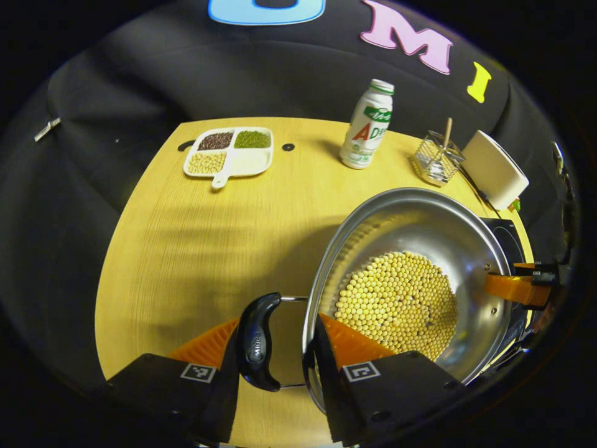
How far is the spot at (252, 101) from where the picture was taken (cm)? 44.4 centimetres
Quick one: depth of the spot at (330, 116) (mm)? 532 millimetres
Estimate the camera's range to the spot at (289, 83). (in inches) 16.2 inches
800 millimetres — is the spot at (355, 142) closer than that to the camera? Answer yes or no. yes
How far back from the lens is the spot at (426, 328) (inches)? 6.6 inches
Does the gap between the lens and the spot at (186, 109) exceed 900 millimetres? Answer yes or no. no
